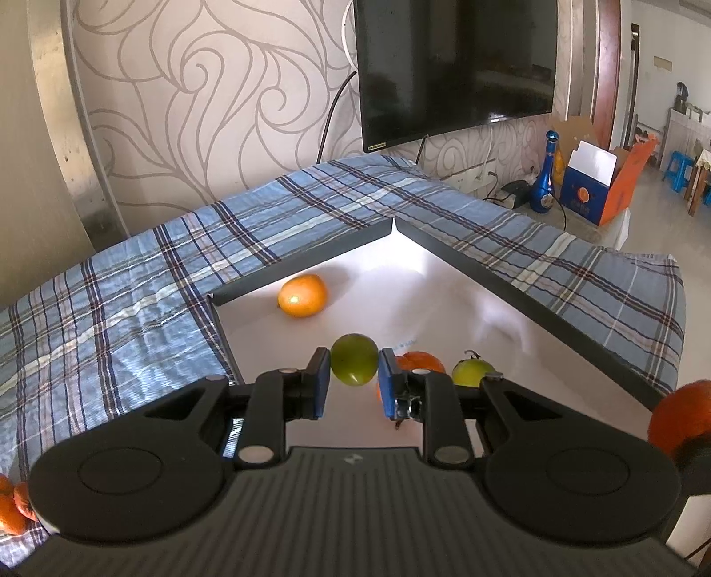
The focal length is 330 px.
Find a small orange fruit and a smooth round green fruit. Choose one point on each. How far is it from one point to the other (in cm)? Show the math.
Small orange fruit: pixel (302, 297), depth ~ 24.1 cm
Smooth round green fruit: pixel (354, 353), depth ~ 15.5 cm
Difference across the image ~ 4.4 cm
Depth difference = 24.1 - 15.5 = 8.6 cm
Straight-line distance = sqrt(difference across the image**2 + depth difference**2) = sqrt(4.4**2 + 8.6**2) = 9.7 cm
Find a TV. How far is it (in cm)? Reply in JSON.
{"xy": [440, 67], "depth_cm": 59.3}
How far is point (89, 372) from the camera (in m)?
0.22
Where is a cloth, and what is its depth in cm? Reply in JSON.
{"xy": [117, 331], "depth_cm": 25.6}
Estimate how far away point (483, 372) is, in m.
0.17
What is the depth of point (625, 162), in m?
0.86
